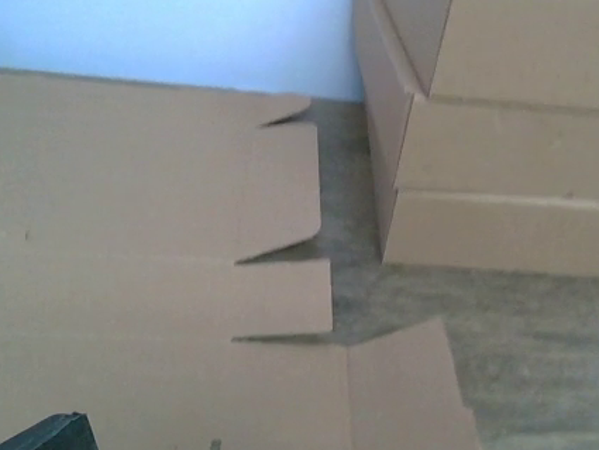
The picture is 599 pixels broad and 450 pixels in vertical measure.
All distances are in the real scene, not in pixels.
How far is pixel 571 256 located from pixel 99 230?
1.044 feet

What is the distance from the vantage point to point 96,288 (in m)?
0.337

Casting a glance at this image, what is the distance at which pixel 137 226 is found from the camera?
1.252 ft

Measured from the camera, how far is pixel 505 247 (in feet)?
1.181

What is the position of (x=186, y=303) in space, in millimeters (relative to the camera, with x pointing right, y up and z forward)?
(-66, -47, 332)

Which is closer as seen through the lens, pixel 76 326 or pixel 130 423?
pixel 130 423

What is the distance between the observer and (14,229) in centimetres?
37.1

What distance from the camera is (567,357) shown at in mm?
318

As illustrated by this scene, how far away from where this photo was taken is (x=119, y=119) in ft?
1.606

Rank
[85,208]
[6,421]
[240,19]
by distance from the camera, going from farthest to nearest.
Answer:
[240,19]
[85,208]
[6,421]

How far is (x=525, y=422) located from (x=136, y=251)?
0.834 feet

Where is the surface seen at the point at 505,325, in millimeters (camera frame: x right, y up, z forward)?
(130, -63, 337)

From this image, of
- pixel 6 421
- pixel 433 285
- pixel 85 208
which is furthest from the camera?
pixel 85 208

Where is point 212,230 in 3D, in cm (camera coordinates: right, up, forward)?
(-5.9, -0.4, 38.1)

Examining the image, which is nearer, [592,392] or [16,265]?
[592,392]

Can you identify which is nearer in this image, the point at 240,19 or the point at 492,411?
the point at 492,411

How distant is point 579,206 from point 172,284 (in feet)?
0.851

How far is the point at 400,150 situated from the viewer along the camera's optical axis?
31.7 cm

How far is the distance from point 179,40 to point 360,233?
0.971 feet

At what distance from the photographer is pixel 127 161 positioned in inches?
17.30

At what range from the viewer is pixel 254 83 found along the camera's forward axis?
23.03 inches

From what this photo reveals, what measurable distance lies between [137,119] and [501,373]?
0.360 m

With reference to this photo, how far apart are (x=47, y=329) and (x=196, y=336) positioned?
3.19 inches
